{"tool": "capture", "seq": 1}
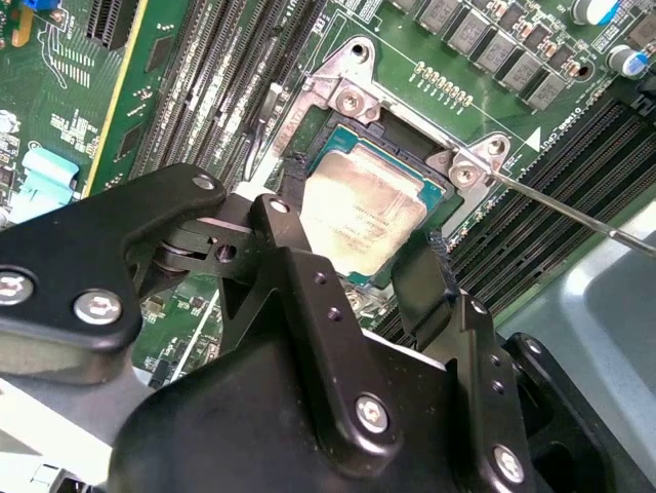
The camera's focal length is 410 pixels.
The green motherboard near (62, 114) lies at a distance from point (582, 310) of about 203 millimeters.
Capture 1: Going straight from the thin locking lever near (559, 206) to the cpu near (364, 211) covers 61 millimeters.
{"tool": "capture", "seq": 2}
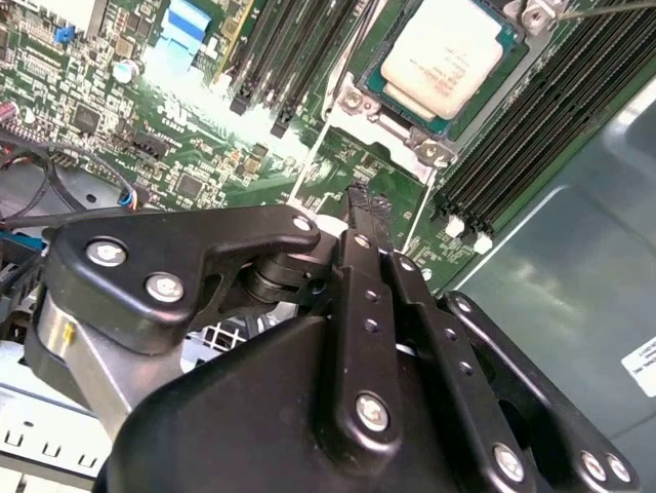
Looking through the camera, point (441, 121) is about 194 millimeters away.
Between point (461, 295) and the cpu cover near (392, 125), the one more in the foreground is point (461, 295).
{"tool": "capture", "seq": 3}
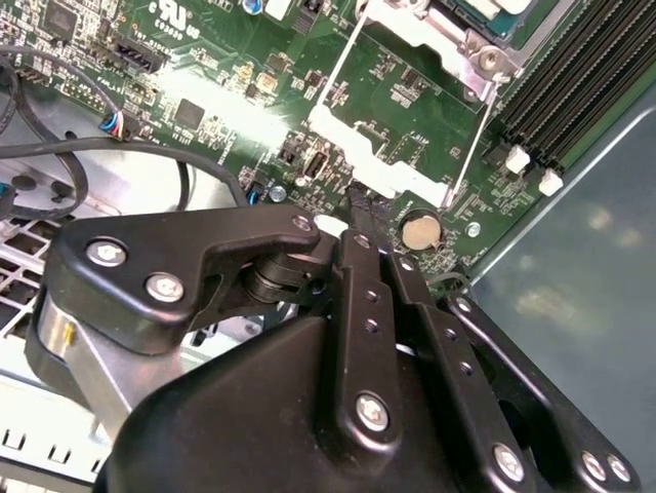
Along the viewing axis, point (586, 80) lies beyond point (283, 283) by 54 millimeters.
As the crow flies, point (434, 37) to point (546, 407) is 132 millimeters.
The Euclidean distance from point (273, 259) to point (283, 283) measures 9 millimeters.
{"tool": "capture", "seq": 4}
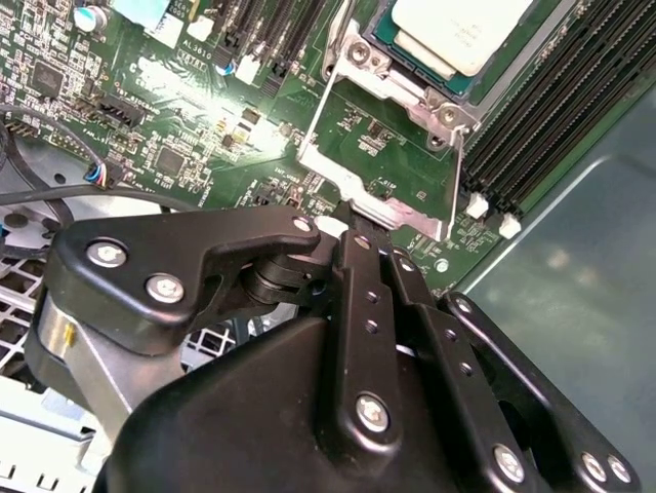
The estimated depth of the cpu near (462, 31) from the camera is 153 millimeters.
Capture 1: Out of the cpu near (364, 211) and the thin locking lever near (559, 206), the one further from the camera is the cpu.
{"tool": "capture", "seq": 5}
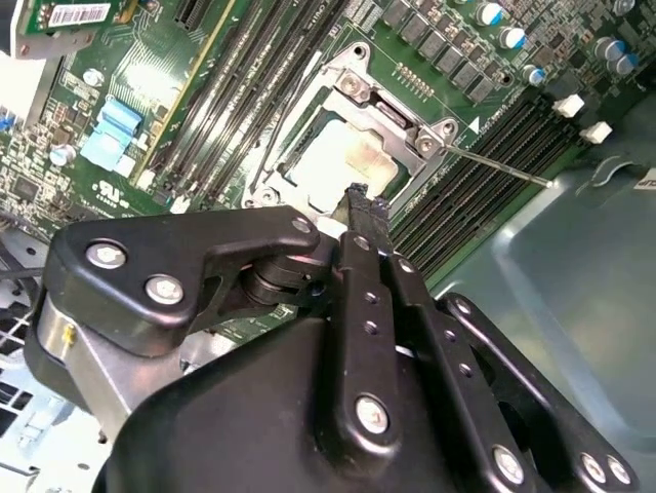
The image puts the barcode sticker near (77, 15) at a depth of 133 millimeters.
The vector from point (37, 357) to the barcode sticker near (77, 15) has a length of 114 millimeters.
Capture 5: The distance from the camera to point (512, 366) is 103 millimeters.
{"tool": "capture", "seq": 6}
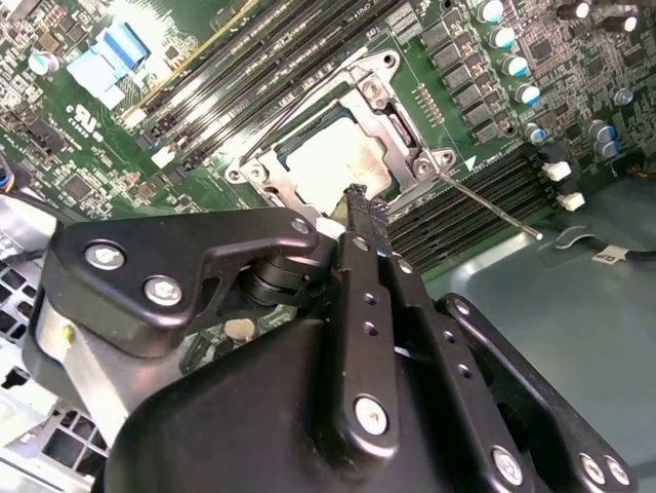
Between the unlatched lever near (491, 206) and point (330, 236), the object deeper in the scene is the unlatched lever near (491, 206).
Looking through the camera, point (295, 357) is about 77 millimeters away.
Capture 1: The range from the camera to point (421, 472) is 66 millimeters.
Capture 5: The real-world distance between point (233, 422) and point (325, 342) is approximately 28 millimeters.
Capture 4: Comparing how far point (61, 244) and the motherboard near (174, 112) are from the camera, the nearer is point (61, 244).
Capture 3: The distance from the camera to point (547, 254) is 183 millimeters.
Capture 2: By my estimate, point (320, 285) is 117 millimeters from the camera.
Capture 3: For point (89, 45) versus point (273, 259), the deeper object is point (89, 45).
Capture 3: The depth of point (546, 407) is 92 millimeters.
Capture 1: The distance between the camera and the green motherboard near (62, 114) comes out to 138 millimeters.
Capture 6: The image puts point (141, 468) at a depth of 49 millimeters.
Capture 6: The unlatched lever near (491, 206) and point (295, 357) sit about 173 millimeters from each other.
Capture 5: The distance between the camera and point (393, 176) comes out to 203 millimeters.
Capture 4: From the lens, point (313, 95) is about 175 millimeters away.
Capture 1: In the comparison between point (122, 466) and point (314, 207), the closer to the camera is point (122, 466).
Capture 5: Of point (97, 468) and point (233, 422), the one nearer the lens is point (233, 422).
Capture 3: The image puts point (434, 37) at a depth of 155 millimeters.
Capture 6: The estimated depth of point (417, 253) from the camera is 232 millimeters.
